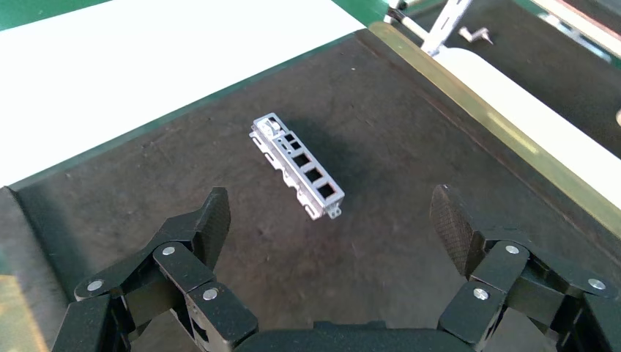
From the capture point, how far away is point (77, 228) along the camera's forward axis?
9.06 inches

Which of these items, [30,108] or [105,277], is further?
[30,108]

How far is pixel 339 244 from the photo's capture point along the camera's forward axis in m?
0.259

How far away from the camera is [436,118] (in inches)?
14.04

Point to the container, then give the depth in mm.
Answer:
(410,132), 337 mm

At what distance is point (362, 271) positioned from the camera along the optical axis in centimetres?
25.1

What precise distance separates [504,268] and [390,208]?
18.9 centimetres

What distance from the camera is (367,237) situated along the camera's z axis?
26.6 cm

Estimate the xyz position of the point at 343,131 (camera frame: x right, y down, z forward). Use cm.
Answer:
(3.2, -4.9, 32.2)

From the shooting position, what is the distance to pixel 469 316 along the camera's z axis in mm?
77

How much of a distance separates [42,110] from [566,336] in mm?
392

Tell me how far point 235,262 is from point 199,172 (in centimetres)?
8.5

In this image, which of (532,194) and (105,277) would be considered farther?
(532,194)

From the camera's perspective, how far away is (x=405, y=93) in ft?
1.212

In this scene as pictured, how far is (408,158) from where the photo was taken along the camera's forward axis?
1.042 feet

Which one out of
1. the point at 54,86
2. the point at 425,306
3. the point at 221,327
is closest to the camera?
the point at 221,327

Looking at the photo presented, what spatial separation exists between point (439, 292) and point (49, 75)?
0.407 metres

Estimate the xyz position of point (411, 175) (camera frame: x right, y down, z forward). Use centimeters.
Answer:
(9.6, -0.4, 30.7)
